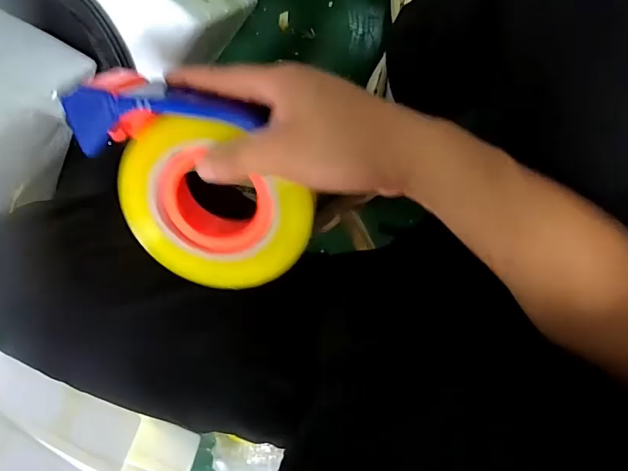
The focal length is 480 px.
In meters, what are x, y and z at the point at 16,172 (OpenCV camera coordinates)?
(-0.231, -0.054, 0.320)

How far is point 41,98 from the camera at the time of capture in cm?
30.1

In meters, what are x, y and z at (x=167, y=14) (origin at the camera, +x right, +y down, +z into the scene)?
(-0.125, -0.204, 0.383)

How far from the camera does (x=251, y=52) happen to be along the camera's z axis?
64.6 centimetres

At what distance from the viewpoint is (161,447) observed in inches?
45.09

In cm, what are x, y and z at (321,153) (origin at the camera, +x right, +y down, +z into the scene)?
(0.4, -4.2, 24.3)

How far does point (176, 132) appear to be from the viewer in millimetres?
269

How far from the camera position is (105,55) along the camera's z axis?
386mm

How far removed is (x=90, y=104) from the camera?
25.5 cm

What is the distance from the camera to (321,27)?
24.52 inches

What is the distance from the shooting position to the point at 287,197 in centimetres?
28.7

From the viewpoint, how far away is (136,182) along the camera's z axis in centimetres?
29.1
